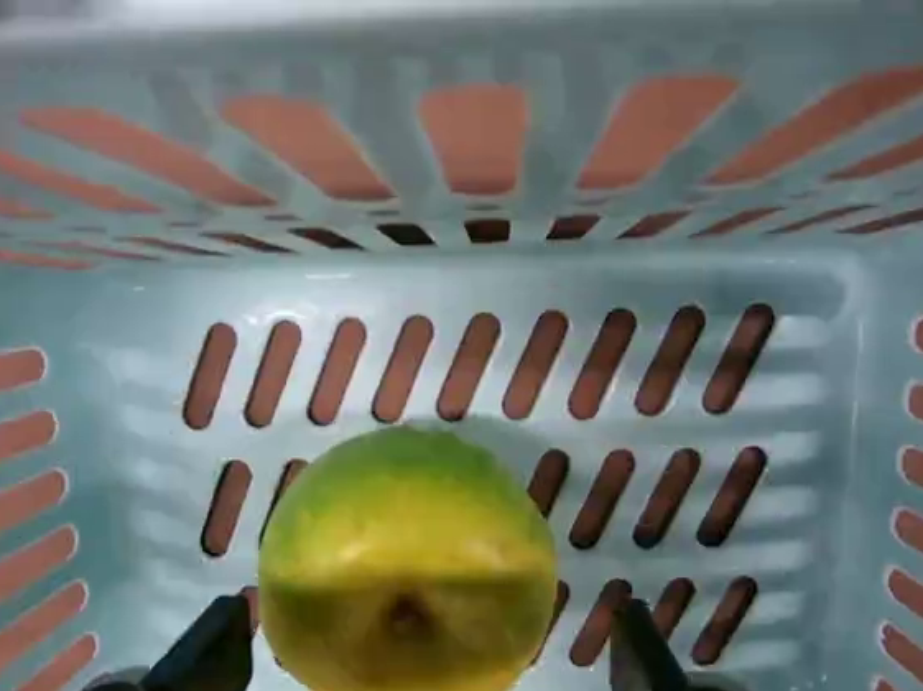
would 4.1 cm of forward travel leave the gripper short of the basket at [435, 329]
Yes.
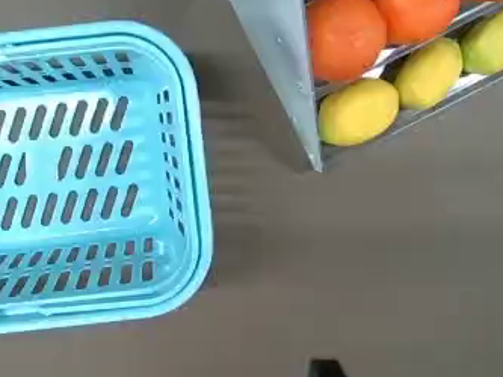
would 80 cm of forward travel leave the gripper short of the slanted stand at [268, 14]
No.
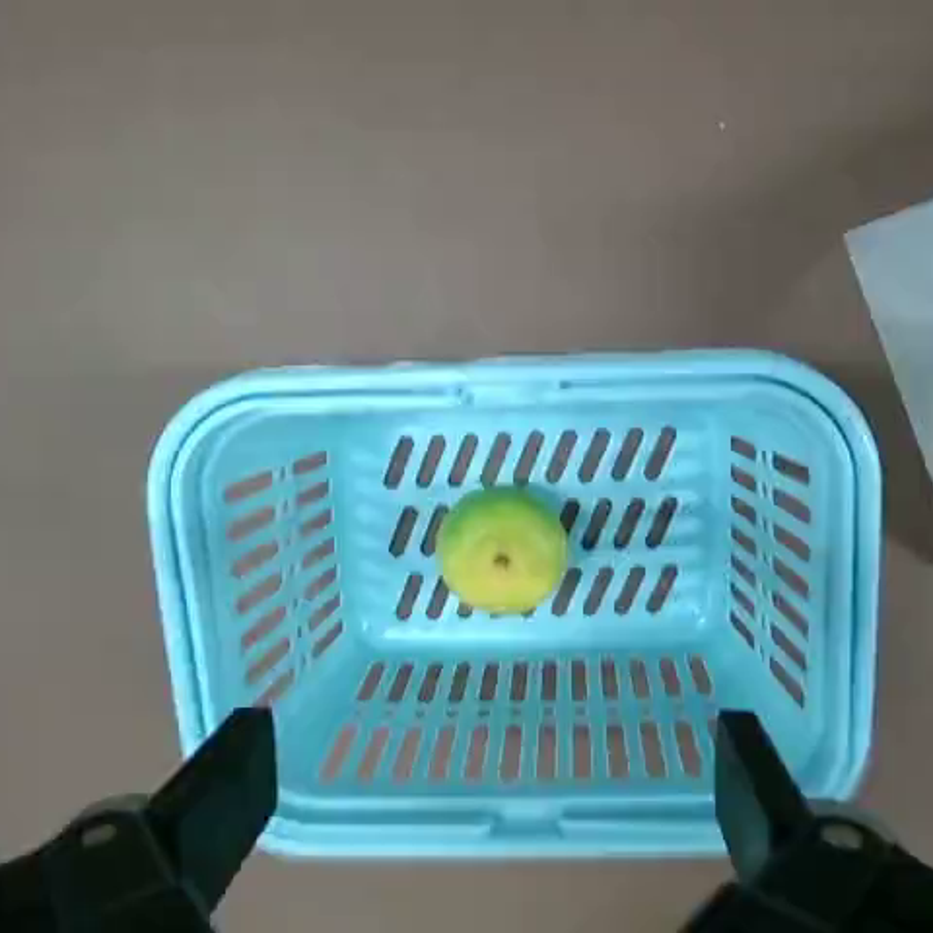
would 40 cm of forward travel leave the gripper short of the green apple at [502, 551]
No.
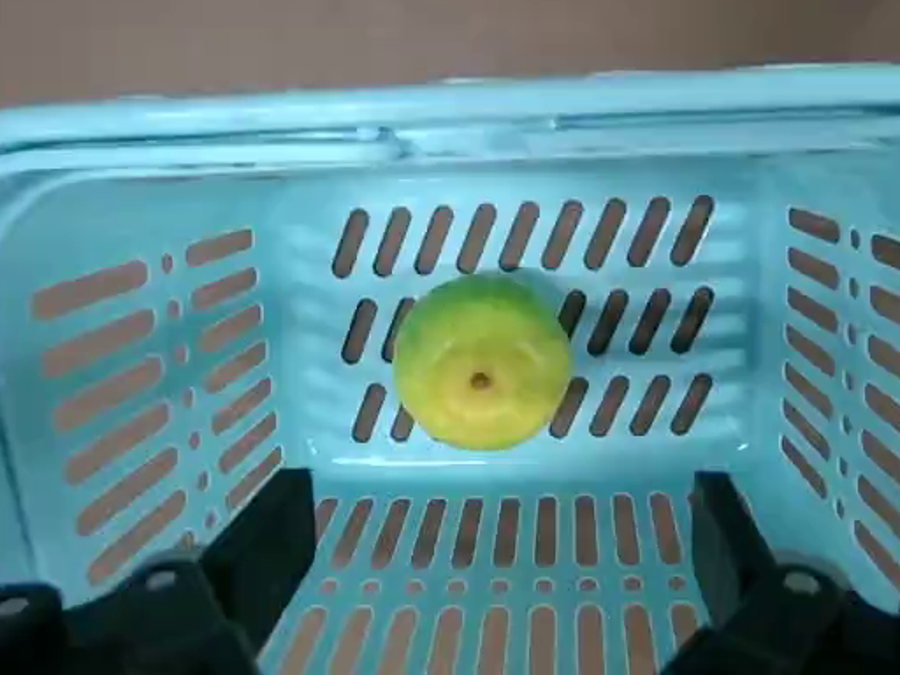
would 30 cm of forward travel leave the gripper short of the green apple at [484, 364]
No.
